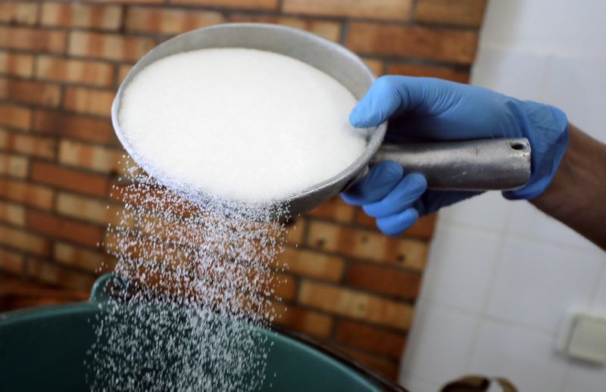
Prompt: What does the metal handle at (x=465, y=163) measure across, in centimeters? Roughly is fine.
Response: 4 cm

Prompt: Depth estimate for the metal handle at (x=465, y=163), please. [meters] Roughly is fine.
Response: 0.48 m

